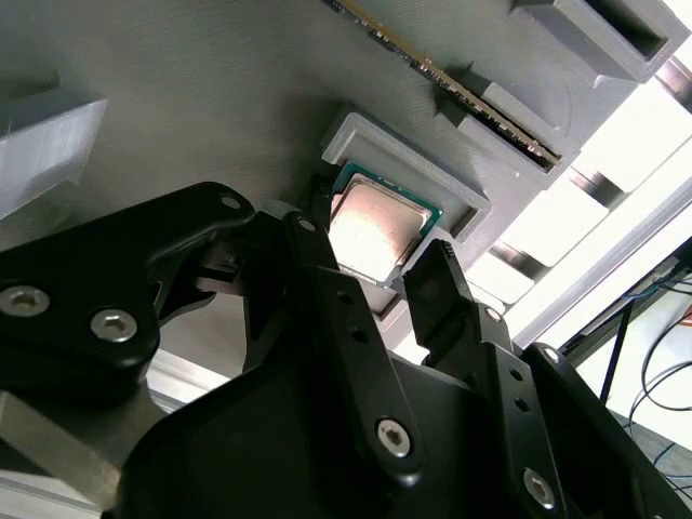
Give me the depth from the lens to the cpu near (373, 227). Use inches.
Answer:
5.7 in
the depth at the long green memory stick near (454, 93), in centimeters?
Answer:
11.7 cm
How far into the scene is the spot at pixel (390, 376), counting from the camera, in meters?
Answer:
0.074 m
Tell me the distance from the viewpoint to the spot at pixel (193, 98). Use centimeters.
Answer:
13.7 cm
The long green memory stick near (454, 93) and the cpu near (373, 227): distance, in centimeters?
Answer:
5.0 cm
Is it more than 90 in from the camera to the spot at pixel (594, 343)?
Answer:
No
